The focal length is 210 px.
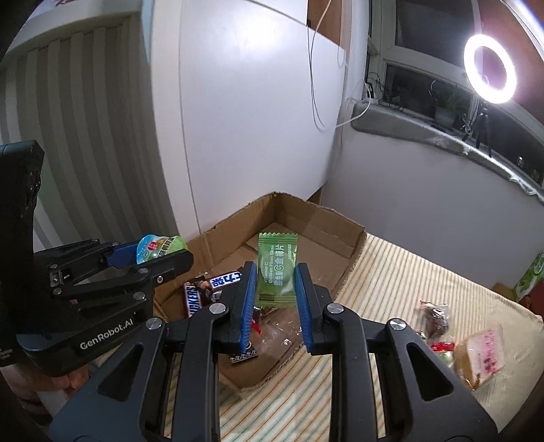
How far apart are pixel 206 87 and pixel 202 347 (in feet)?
0.876

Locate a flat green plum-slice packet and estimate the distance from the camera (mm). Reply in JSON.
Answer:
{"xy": [276, 268], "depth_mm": 109}

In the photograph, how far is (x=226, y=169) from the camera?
0.318 meters

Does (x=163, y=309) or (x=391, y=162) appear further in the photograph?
(x=391, y=162)

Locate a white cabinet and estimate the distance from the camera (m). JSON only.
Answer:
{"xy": [244, 119], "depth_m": 0.304}

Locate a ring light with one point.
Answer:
(491, 73)

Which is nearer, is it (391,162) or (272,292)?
(272,292)

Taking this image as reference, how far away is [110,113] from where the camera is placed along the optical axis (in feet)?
0.702

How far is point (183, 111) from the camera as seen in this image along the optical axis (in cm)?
20.8

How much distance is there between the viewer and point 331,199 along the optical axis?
83.8cm

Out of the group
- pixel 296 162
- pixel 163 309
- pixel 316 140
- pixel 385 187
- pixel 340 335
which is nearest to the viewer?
pixel 340 335

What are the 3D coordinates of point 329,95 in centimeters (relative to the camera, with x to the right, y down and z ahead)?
(16.7, -35.1, 52.8)

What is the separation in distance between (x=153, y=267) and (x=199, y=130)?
0.633 feet

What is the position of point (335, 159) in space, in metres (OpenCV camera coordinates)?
(0.235, -0.209, 0.746)

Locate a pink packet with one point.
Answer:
[483, 354]

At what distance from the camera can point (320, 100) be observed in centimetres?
49.4

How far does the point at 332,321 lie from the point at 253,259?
23.0cm

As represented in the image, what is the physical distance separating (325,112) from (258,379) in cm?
62.9

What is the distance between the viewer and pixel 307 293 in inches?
3.45

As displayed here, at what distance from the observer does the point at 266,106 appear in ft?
1.097

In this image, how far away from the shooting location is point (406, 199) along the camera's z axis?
2.120 ft

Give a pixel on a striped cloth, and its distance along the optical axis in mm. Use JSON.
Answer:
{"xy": [390, 282], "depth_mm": 265}
